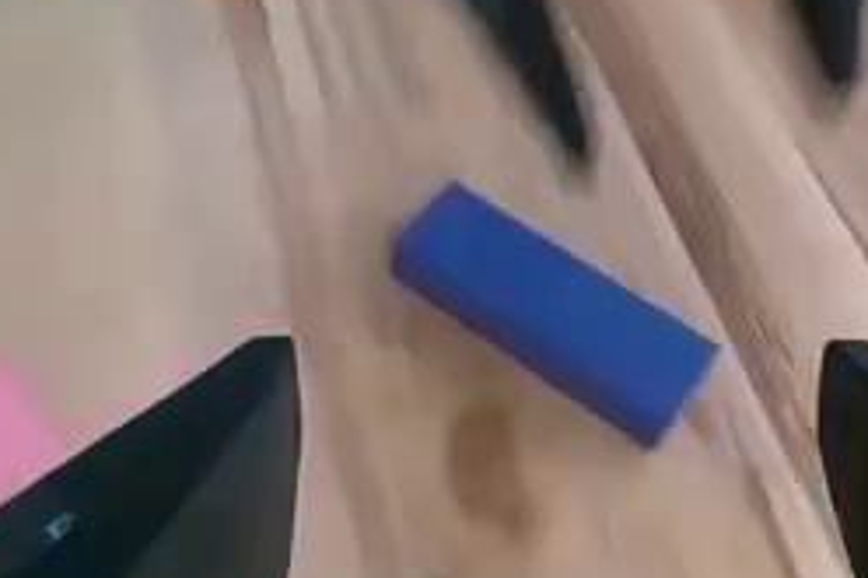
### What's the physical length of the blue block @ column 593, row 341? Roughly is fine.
74 millimeters.

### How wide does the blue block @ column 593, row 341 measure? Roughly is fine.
26 millimeters.

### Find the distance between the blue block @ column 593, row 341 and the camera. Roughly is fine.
247 millimeters.

